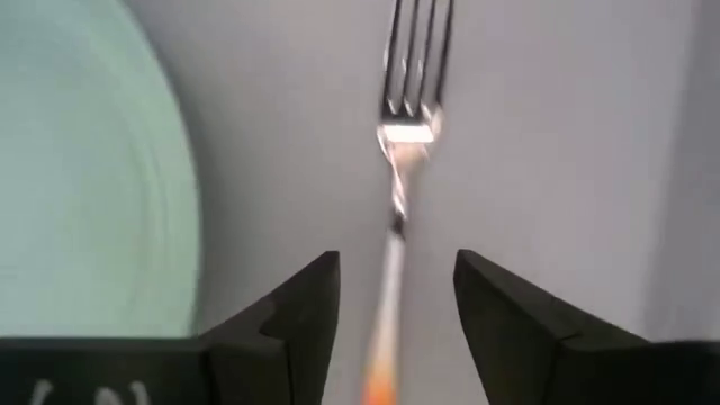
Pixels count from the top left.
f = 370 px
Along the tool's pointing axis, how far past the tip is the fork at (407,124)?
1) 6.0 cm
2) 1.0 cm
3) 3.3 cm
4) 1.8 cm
1) 6.0 cm
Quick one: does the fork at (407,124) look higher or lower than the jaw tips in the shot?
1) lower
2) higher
2) higher
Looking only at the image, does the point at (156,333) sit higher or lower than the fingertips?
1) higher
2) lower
2) lower
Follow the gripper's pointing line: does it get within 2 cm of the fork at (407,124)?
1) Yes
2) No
2) No
